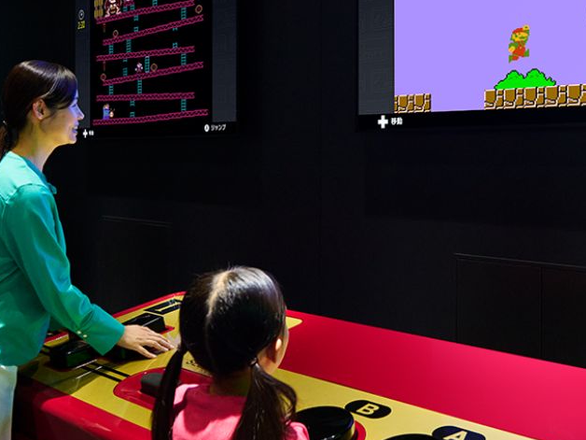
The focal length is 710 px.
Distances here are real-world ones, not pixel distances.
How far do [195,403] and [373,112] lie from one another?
2150 millimetres

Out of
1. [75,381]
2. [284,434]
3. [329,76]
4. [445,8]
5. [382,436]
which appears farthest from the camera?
[329,76]

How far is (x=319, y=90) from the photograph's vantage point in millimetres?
3307

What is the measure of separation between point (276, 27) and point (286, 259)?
1.15 metres

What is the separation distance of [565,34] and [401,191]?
0.92m

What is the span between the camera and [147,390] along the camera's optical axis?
1372 millimetres

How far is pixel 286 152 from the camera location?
3.49 m

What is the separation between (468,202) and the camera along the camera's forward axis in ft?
9.13

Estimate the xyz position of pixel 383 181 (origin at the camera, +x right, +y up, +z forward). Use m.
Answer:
(0.39, 0.17, 3.07)

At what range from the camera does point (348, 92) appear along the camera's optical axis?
10.4 ft

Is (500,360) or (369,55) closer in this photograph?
(500,360)

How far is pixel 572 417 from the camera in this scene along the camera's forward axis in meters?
1.21

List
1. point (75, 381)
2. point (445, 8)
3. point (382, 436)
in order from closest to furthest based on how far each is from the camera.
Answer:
point (382, 436)
point (75, 381)
point (445, 8)

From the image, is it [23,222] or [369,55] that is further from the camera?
[369,55]

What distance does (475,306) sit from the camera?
9.06 feet

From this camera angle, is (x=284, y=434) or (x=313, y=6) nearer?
(x=284, y=434)

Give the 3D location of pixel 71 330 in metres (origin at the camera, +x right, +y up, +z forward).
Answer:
(-0.51, -0.25, 1.61)

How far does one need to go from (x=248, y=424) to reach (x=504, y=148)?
6.62ft

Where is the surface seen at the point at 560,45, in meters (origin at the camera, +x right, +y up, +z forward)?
(0.91, 0.60, 2.42)

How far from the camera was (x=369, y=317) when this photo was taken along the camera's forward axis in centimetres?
317

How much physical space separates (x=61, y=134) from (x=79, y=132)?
9.62 feet

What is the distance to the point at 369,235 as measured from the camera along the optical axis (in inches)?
124

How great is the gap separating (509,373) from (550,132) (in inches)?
53.4
